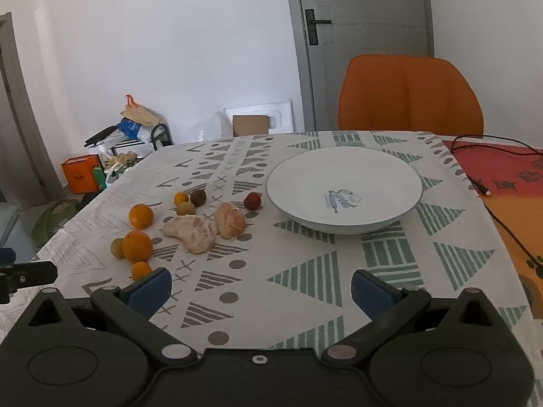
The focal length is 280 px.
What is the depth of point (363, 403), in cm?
4.0
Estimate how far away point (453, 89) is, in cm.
66.8
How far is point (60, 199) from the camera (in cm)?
235.3
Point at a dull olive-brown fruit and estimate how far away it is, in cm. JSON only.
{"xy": [198, 196], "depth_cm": 42.3}
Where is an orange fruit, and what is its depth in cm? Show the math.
Location: (141, 215)
Endpoints: (136, 204), (146, 228)
Apparent span = √((146 - 136)² + (228 - 204)²) = 26 px
Actual span ≈ 3.8 cm
Depth = focal length × actual span / apparent span = 280 × 3.8 / 26 = 40.9 cm
